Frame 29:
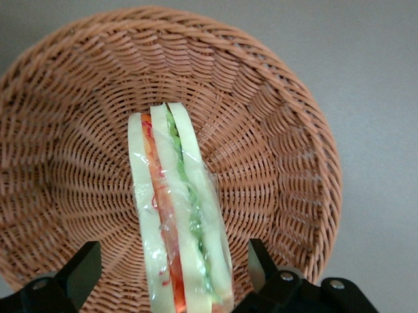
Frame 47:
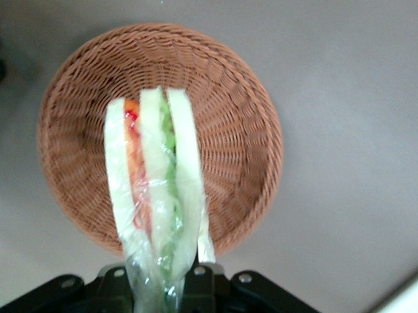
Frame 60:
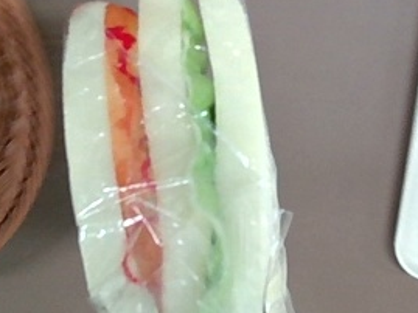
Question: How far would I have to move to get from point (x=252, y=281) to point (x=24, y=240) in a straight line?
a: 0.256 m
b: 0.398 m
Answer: b

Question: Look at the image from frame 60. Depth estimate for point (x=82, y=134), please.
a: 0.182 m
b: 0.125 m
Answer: b

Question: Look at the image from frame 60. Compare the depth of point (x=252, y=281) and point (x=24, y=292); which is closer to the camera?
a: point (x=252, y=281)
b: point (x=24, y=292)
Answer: a

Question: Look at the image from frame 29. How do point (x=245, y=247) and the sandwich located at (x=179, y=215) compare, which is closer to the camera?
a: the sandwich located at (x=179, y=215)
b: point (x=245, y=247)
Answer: a

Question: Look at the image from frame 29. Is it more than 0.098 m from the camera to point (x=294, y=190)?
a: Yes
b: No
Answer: a

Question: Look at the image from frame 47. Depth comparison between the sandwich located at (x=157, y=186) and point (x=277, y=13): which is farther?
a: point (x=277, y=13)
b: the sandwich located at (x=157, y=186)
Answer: a

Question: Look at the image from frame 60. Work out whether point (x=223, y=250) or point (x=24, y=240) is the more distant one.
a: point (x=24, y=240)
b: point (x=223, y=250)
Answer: a

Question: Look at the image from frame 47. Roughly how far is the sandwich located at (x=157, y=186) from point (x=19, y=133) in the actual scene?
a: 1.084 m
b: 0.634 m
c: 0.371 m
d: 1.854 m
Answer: c

